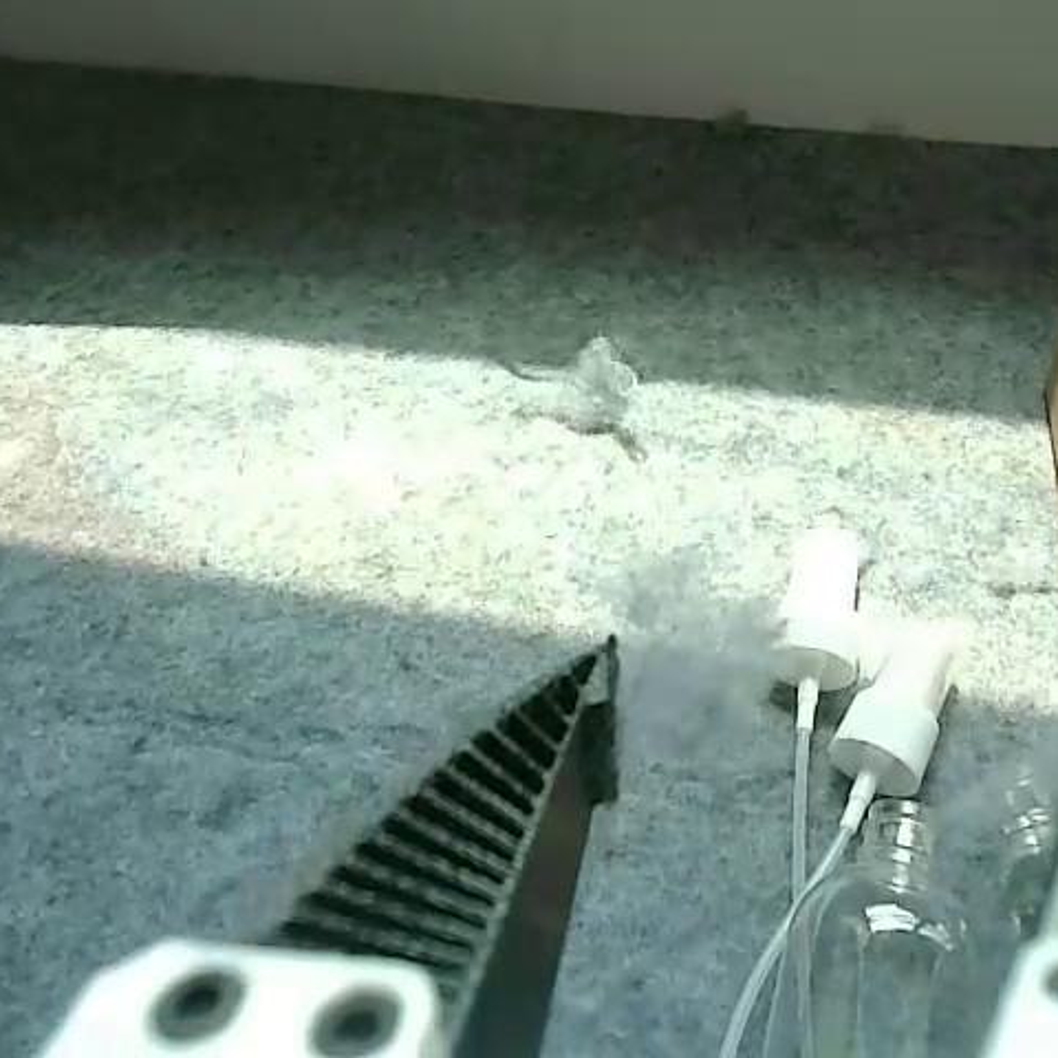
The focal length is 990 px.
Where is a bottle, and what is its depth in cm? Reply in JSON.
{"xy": [873, 937], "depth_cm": 22.6}
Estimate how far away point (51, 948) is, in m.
0.224
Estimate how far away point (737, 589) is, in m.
0.281
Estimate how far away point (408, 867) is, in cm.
9.3
